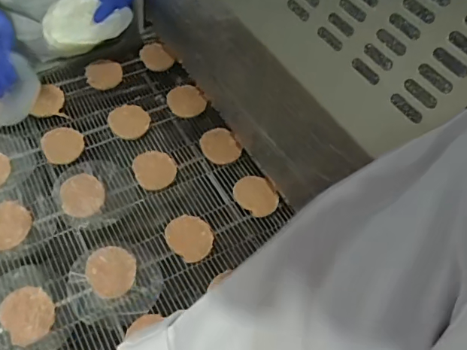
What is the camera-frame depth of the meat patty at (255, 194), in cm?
67.5
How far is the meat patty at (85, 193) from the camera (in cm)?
66.4
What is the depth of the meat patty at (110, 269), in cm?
59.8
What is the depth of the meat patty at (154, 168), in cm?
69.6
